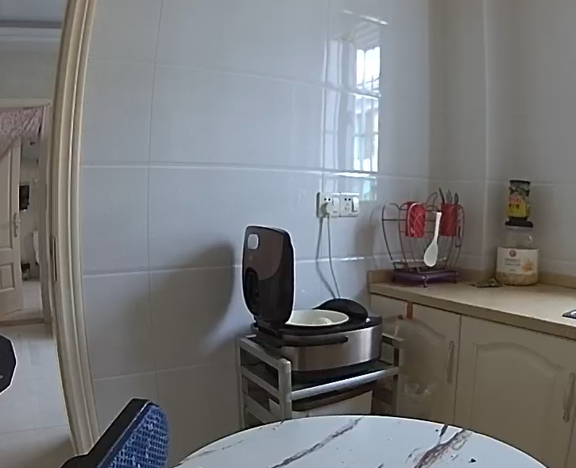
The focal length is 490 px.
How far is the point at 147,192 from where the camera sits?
1340 millimetres

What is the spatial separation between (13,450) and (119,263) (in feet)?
4.997

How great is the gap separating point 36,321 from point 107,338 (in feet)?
11.533

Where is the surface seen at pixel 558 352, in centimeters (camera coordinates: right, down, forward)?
(68.5, 30.1, 108.6)

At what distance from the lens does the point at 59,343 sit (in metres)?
1.236

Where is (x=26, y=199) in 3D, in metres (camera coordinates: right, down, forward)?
(-2.485, -0.350, 4.146)

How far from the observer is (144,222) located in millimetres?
1340

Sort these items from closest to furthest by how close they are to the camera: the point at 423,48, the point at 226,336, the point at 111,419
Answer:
the point at 111,419, the point at 226,336, the point at 423,48

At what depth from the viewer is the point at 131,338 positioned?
133.0 cm

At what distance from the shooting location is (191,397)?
4.669 ft

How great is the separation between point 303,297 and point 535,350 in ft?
2.502

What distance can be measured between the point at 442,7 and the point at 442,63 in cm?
26.5

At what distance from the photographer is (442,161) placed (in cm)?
187.3

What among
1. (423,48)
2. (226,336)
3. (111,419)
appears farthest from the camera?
(423,48)

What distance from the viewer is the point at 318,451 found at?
691mm

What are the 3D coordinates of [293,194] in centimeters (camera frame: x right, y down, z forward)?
(1.7, -12.8, 157.7)

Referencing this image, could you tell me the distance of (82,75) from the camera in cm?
121.3

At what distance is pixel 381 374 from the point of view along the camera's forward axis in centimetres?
140.7

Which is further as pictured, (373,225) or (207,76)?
(373,225)

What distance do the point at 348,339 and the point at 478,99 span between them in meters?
1.070

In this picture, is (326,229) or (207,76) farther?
(326,229)

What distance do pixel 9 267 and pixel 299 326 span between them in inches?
147.33

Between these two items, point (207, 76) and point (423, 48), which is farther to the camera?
point (423, 48)
